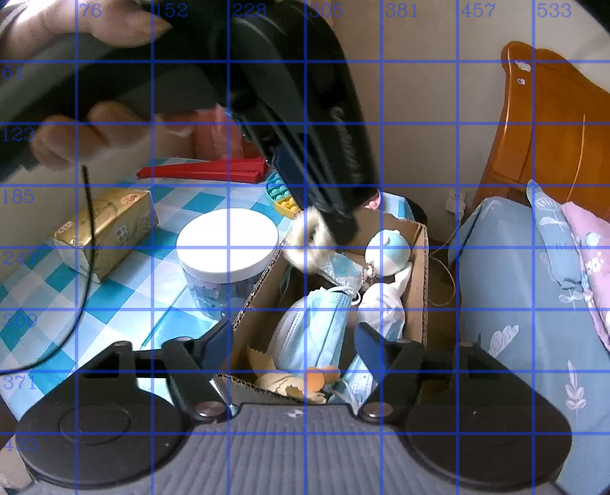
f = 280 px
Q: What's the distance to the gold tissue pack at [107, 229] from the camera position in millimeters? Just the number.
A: 286
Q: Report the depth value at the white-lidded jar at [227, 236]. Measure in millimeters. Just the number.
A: 261
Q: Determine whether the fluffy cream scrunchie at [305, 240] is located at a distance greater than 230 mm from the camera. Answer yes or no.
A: No
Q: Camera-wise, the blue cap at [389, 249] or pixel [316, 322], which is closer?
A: pixel [316, 322]
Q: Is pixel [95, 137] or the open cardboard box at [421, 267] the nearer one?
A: pixel [95, 137]
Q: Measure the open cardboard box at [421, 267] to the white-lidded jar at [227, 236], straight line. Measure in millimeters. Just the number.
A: 184
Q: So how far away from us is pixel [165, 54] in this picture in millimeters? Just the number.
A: 69
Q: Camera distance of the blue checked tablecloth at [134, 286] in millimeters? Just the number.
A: 297
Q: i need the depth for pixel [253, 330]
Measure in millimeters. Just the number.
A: 221
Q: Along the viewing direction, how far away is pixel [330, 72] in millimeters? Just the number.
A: 66
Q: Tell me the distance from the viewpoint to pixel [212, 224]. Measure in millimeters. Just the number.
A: 275
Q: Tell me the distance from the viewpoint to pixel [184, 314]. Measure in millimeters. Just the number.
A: 274
